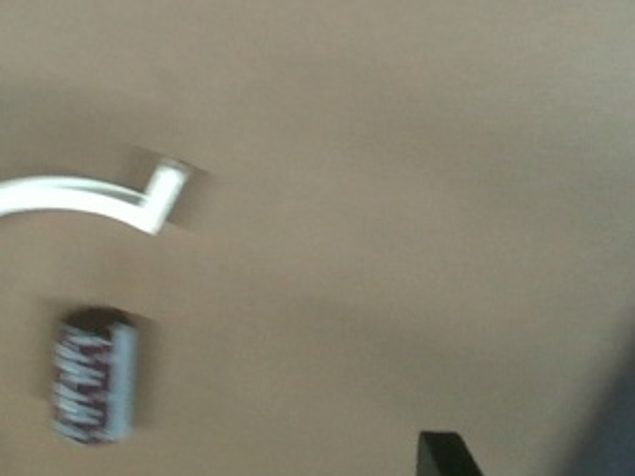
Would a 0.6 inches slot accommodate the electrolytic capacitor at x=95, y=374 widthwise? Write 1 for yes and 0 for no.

0

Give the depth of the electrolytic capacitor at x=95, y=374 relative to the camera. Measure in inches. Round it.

12

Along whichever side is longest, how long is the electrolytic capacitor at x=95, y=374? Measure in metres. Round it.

0.05

